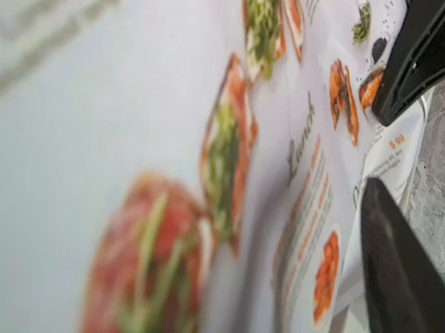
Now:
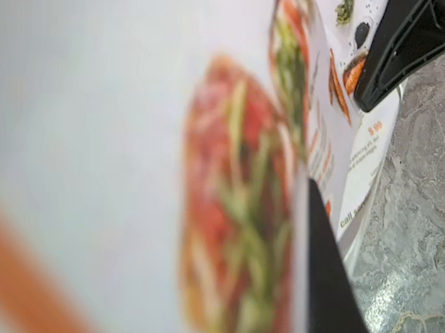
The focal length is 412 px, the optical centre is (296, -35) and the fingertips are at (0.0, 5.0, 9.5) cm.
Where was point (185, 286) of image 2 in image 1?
out of view
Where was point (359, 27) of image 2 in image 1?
[376, 43]
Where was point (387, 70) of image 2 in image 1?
[406, 84]
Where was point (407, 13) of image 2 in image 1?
[426, 26]
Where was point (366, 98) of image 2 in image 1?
[385, 112]
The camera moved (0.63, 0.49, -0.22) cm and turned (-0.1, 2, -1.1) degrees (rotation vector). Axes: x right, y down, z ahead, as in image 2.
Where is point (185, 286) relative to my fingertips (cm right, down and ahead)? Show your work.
Same point in image 1: out of view, so can't triangulate
Depth by eye ≈ 5.4 cm
Right of the camera ≈ -1.5 cm
Down from the camera ≈ 4.0 cm
From the fingertips = (right, down, depth) − fingertips = (-1.5, 4.0, 5.4) − (0.0, 5.0, 9.5) = (-1.5, -1.0, -4.1) cm
Would the fingertips close on that exact spot? no
